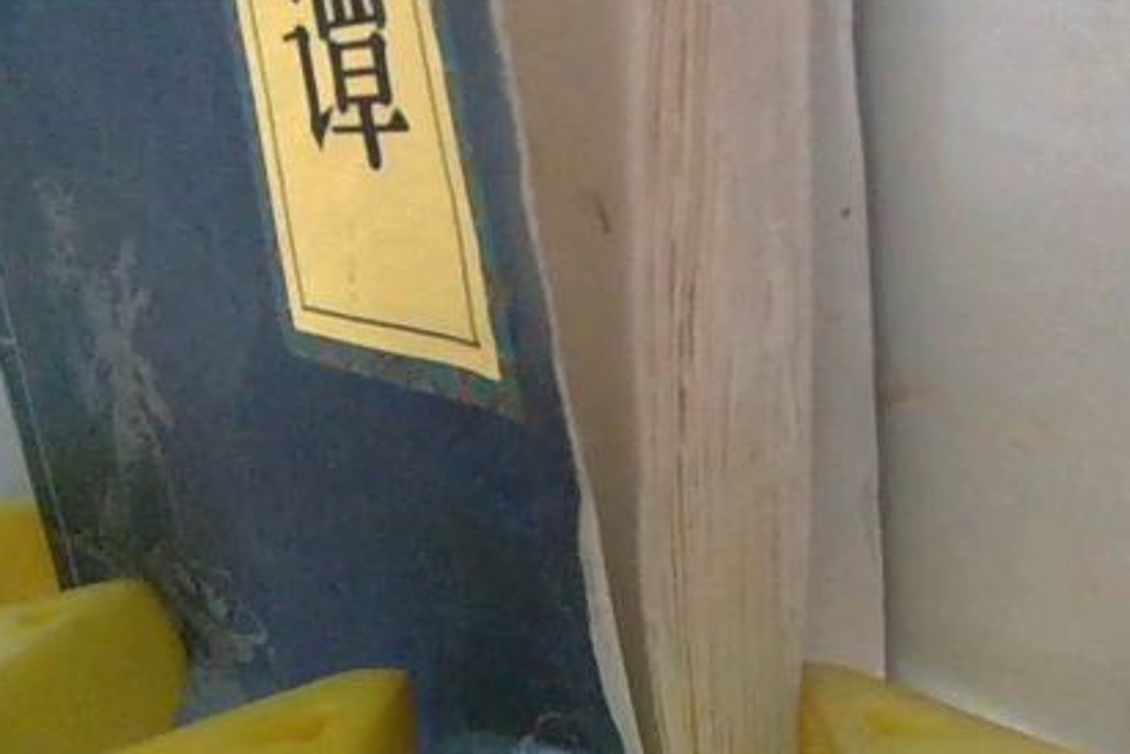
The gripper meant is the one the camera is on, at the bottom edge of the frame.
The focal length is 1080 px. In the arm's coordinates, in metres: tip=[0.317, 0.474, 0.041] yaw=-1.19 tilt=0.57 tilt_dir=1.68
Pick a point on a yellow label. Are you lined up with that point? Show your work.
Yellow label: at (350, 34)
Going straight down, the gripper lands at: (592, 723)
Offset right in the picture: about -0.021 m
Offset up in the picture: about 0.057 m
Picture right, in the arm's axes = (cos(yaw), sin(yaw)) = (cos(-1.19), sin(-1.19)) = (0.372, -0.928)
Picture up, in the arm's axes = (-sin(yaw), cos(yaw)) = (0.928, 0.372)
Move = offset right * picture right + offset up * picture up = -0.021 * (0.372, -0.928) + 0.057 * (0.928, 0.372) = (0.045, 0.041) m
Target = tip + move = (0.317, 0.474) + (0.045, 0.041) = (0.362, 0.515) m
Length of the move = sqrt(0.045^2 + 0.041^2) = 0.061 m
Lined up (within 0.02 m)? 0.061 >= 0.02, so no
